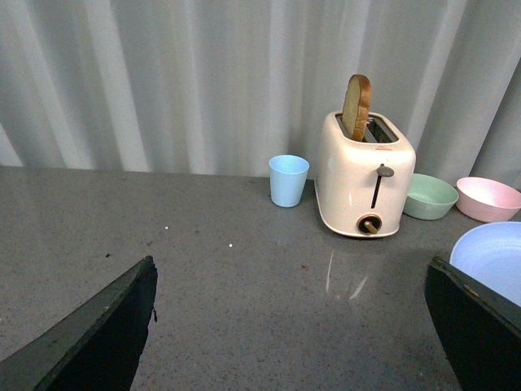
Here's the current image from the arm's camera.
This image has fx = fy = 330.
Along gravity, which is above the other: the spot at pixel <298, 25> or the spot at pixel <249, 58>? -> the spot at pixel <298, 25>
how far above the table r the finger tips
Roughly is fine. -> 11in
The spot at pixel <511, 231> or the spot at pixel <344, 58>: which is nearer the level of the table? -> the spot at pixel <511, 231>
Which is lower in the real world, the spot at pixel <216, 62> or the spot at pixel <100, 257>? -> the spot at pixel <100, 257>
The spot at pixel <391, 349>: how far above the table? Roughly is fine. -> 0in
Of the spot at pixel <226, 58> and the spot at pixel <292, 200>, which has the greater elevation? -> the spot at pixel <226, 58>
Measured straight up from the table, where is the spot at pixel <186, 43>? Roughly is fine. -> 11in
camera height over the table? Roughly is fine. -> 14in
